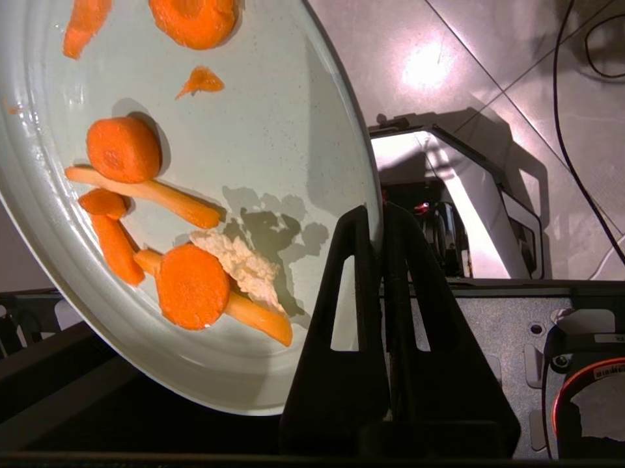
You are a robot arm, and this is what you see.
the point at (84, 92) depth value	196 mm
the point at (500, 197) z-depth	758 mm
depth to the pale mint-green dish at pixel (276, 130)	156 mm
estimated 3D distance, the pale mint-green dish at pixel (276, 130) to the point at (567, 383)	241 mm
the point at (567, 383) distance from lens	255 mm
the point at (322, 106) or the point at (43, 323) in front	The point at (322, 106)
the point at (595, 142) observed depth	837 mm
